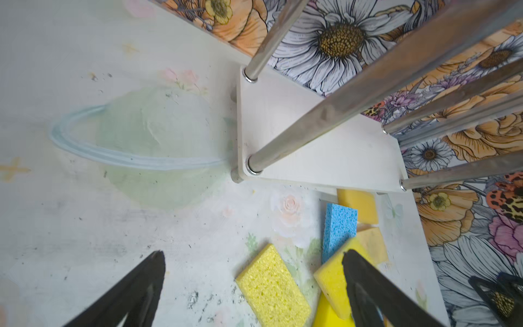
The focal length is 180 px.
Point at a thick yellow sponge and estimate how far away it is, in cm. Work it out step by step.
Location: (274, 297)
Endpoints: (250, 306), (293, 280)
Span in pixels = sqrt((293 - 250)**2 + (306 - 280)**2) = 50 px
True span ~ 7.9 cm
Depth = focal length * true span / span in pixels = 180 * 7.9 / 50 = 28.4 cm
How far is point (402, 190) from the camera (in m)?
0.487
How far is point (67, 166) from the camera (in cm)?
22.1
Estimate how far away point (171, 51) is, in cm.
34.4
